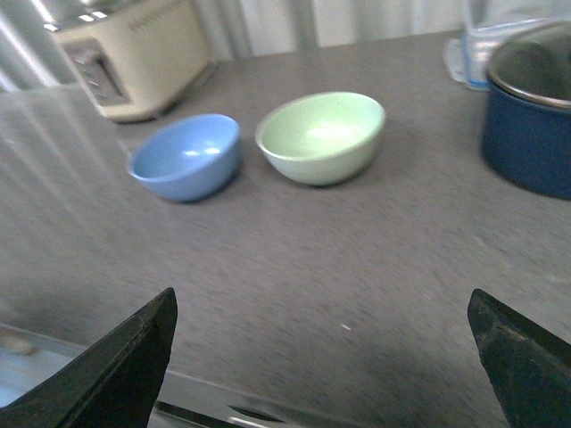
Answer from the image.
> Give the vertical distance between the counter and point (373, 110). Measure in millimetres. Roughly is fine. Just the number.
51
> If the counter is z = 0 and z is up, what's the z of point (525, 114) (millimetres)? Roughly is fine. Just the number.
72
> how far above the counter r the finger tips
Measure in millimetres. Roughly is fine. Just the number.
152
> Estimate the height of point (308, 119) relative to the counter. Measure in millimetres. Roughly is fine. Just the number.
37
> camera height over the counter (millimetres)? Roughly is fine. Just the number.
235
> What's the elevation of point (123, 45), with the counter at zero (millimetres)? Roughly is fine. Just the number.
133
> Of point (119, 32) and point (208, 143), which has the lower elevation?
point (208, 143)
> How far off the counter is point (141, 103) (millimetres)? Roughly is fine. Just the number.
42
